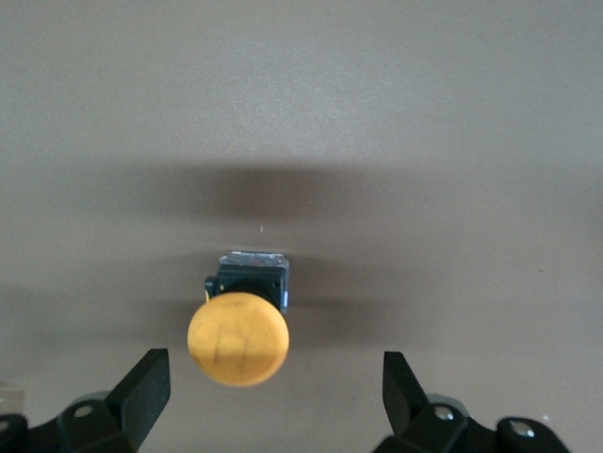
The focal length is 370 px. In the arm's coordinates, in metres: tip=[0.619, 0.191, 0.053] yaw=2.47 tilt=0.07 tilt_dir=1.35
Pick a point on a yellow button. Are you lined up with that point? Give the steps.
Yellow button: pixel (236, 338)
Spot straight below the gripper: (282, 311)
Error right in the image ~ -0.015 m
Error up in the image ~ 0.024 m (measured parallel to the ground, though from here the point appears below the landing spot)
Image right, in the arm's axes = (cos(yaw), sin(yaw)) = (cos(2.47), sin(2.47)) = (-0.783, 0.622)
Image up, in the arm's axes = (-sin(yaw), cos(yaw)) = (-0.622, -0.783)
Move = error right * image right + error up * image up = -0.015 * (-0.783, 0.622) + 0.024 * (-0.622, -0.783) = (-0.003, -0.028) m
Target = tip + move = (0.619, 0.191) + (-0.003, -0.028) = (0.616, 0.163) m
Length of the move = sqrt((-0.003)**2 + (-0.028)**2) = 0.028 m
Lined up (within 0.02 m)? 0.028 >= 0.02, so no
